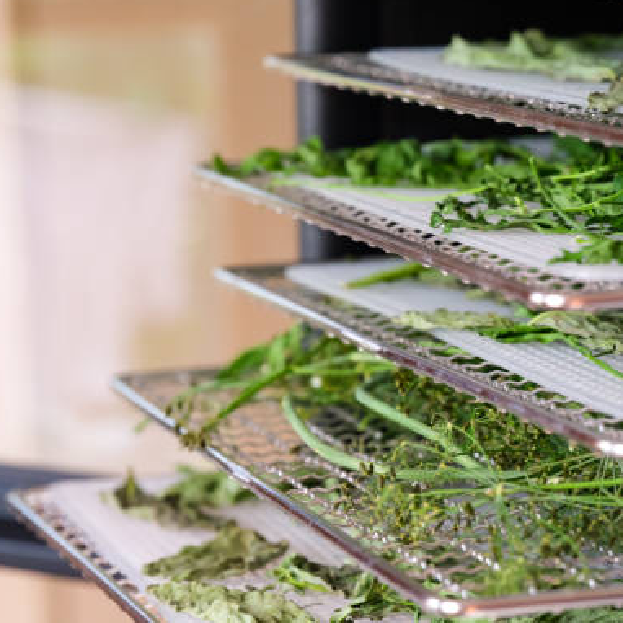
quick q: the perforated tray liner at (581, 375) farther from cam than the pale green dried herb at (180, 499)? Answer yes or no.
No.
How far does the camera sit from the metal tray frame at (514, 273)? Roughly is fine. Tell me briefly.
Estimated at 3 ft.
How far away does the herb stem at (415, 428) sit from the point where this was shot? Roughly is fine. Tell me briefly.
Estimated at 4 ft.
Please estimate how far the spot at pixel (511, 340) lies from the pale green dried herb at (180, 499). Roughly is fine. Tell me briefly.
Close to 1 ft.
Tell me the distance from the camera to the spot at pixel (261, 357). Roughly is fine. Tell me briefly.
Maybe 5 ft.
